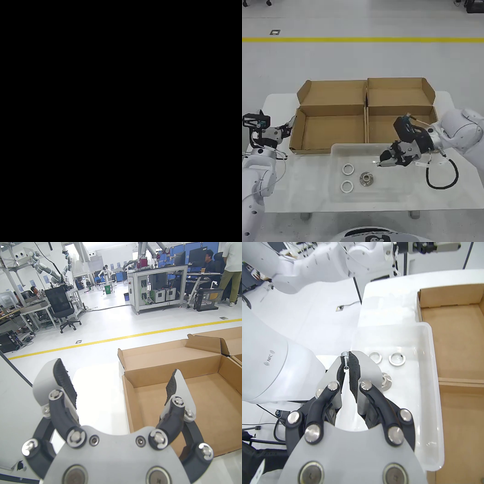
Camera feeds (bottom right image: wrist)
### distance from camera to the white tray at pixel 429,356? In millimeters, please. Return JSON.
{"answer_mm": 241}

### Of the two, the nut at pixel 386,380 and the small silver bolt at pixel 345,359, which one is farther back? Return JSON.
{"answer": "nut"}

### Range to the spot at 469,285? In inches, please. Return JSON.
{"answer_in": 12.8}

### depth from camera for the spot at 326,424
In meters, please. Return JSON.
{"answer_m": 0.062}

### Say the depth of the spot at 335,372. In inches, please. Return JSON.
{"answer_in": 4.1}

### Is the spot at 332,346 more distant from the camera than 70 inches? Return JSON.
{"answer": false}

